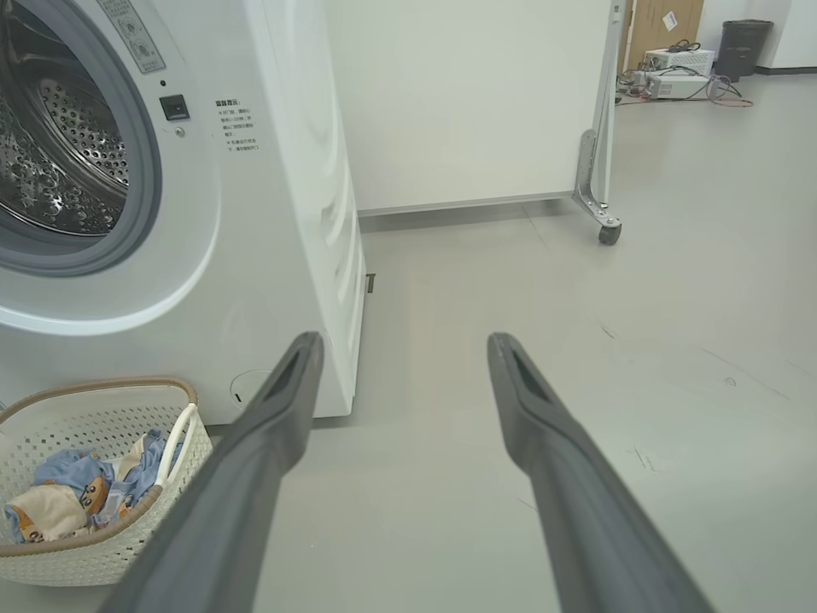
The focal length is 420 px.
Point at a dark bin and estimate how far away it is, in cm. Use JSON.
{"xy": [748, 31], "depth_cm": 223.5}
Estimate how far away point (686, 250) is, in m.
0.935
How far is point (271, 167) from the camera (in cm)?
40.5
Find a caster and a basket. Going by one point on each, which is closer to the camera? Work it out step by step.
Caster: at (611, 231), depth ≈ 96.7 cm
Basket: at (95, 415), depth ≈ 58.6 cm
Compare the depths: 58.6 < 96.7
Closer: basket
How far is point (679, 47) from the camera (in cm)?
251.5
